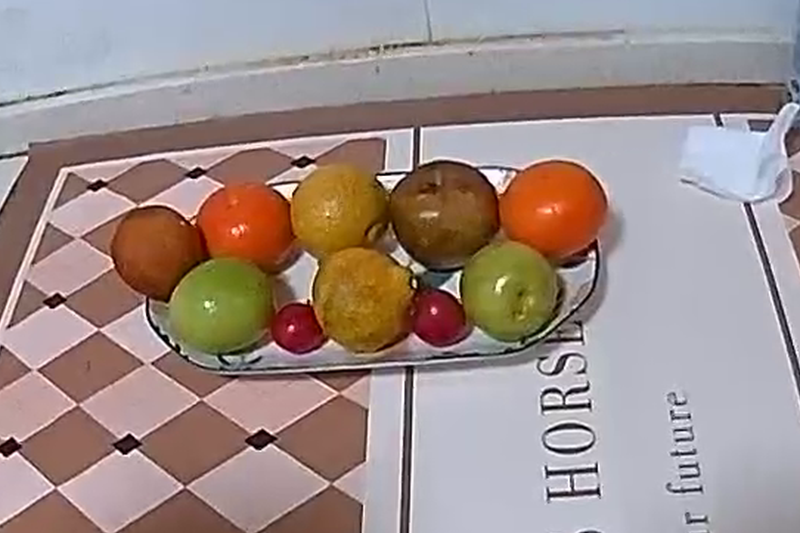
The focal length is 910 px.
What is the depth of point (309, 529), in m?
0.476
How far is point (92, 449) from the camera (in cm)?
52.1
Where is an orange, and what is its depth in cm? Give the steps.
Position in the image: (248, 222)
Opposite edges: (197, 225), (291, 225)
Size in pixels = 291 − 197 = 94 px
Real size ≈ 6.0 cm
Distance = focal length × real size / size in pixels = 910 × 6.0 / 94 = 58.1 cm
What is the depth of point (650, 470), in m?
0.475
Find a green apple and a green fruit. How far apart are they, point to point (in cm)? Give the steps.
Green apple: pixel (509, 288), depth ≈ 48.9 cm
Green fruit: pixel (223, 301), depth ≈ 50.9 cm
Offset across the image ≈ 16.0 cm
Depth offset = 50.9 − 48.9 = 2.0 cm
Straight-line distance = √(offset across the image² + depth offset²) = √(16.0² + 2.0²) = 16.1 cm
